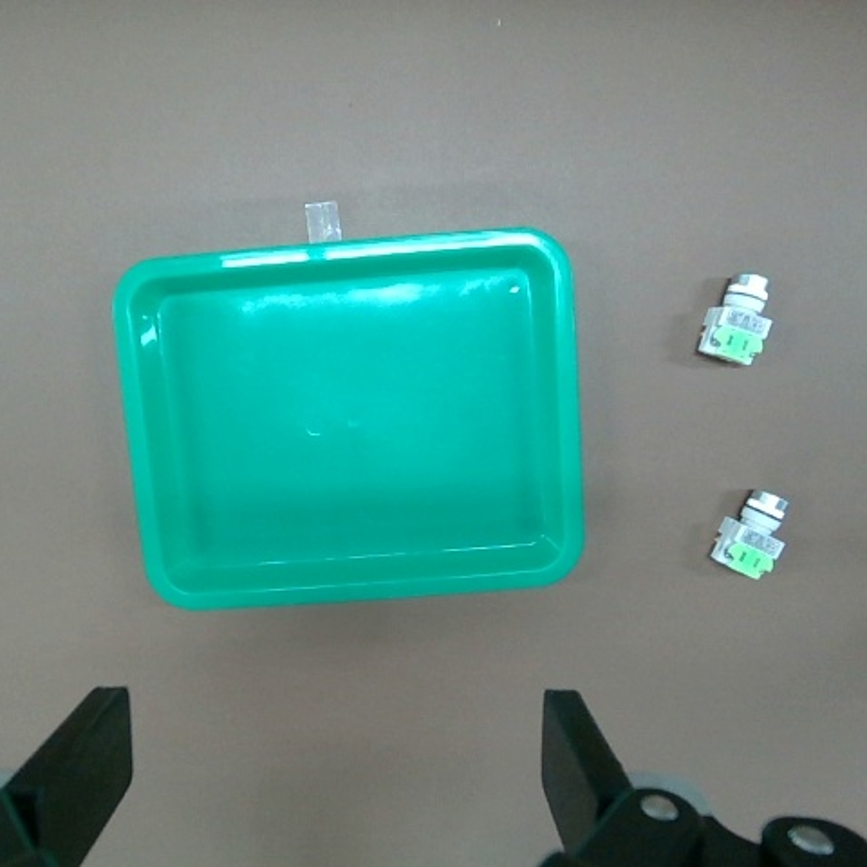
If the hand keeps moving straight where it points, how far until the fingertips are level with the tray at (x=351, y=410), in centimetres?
around 38.6 centimeters
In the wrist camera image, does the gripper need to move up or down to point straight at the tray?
up
